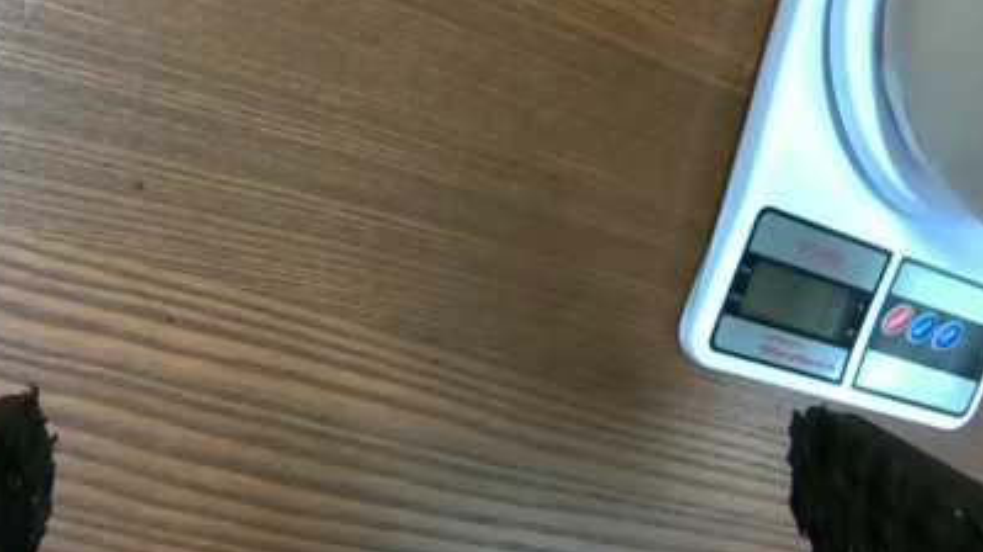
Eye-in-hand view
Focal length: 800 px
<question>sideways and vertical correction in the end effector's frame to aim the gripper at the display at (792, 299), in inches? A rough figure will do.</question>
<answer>It's 5 in to the right and 4 in down in the gripper's frame.</answer>
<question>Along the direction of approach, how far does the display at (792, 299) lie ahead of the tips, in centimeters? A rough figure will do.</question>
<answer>It's 17 cm.</answer>
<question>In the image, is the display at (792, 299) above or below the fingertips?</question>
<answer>The display at (792, 299) appears above the fingertips in the image.</answer>
